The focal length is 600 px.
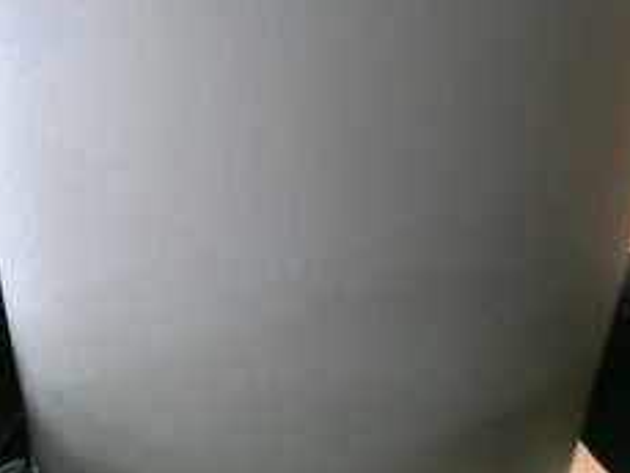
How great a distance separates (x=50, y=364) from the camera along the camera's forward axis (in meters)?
0.062

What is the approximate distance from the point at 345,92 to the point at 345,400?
0.093 feet

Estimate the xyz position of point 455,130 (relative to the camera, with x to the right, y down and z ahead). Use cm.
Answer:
(1.0, -0.8, 4.7)

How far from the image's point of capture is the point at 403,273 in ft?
0.170

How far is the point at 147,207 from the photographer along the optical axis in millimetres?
49

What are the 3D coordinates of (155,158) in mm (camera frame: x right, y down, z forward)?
(-13, -6, 47)

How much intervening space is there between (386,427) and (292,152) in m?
0.029

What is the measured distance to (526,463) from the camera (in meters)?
0.070

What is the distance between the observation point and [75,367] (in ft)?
0.196

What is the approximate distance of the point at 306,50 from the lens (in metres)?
0.043

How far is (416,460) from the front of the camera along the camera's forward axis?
62mm

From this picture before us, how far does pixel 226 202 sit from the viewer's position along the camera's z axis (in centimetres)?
4.8

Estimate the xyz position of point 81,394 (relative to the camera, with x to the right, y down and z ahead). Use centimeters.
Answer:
(-2.5, 1.7, 6.1)

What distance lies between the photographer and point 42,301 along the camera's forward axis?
0.059 m

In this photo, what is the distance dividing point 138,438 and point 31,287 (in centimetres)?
1.9

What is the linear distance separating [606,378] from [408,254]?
0.047 meters
